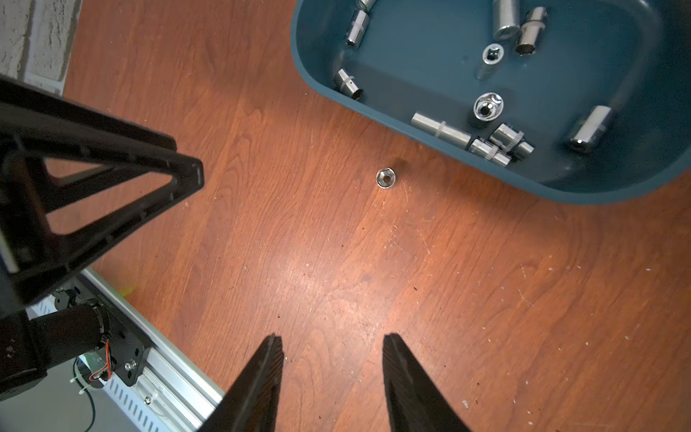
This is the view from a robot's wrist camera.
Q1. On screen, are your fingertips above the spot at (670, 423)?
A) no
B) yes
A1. B) yes

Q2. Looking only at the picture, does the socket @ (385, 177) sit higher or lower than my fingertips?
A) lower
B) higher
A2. B) higher

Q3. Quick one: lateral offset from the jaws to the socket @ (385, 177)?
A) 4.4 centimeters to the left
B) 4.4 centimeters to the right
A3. B) 4.4 centimeters to the right

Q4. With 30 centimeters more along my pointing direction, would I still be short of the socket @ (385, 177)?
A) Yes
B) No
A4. B) No

